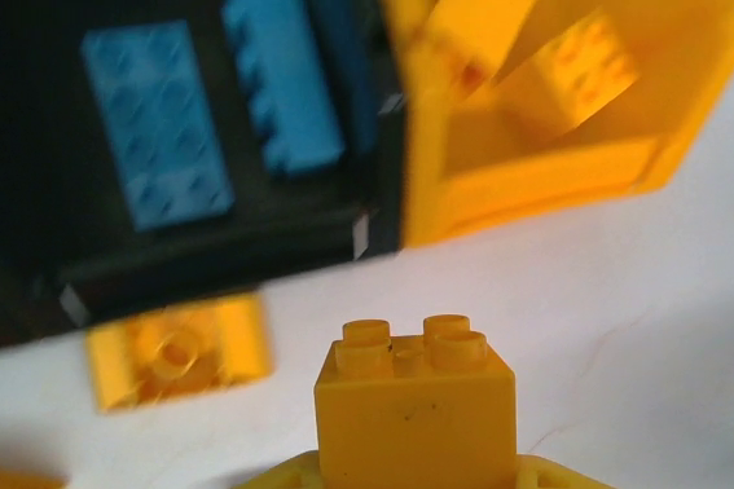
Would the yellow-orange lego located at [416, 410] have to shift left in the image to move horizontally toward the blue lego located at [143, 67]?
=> yes
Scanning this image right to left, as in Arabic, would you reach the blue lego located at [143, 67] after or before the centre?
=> after
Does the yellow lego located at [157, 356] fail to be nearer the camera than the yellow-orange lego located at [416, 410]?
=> yes
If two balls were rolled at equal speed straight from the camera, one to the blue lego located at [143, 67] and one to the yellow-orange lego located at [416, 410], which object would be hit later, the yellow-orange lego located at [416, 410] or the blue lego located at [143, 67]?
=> the blue lego
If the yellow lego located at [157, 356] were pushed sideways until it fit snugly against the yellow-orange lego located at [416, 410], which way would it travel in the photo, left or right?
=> right
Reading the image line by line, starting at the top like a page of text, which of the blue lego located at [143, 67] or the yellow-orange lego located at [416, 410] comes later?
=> the yellow-orange lego
